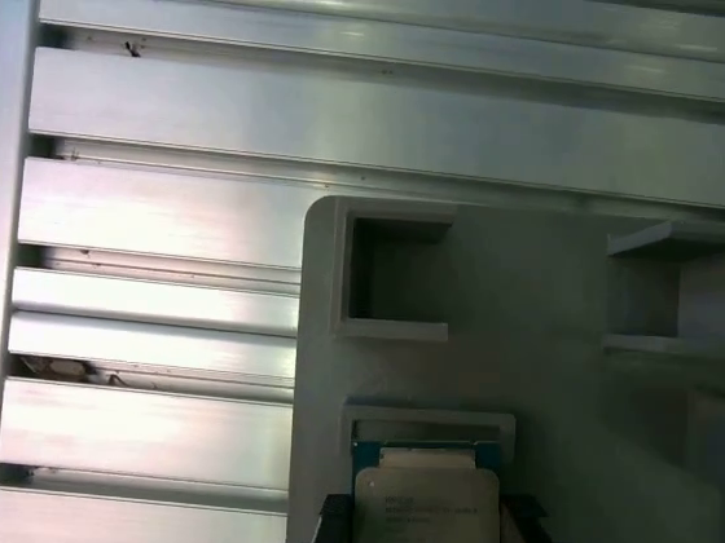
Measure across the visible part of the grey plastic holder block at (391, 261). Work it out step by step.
Physical size ≈ 3.8 cm
Edges: (387, 337), (395, 202)
Size in the image = √((395 − 387)² + (337 − 202)²) = 135 px
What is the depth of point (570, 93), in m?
0.188
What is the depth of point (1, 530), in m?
0.183
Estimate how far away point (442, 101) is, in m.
0.186
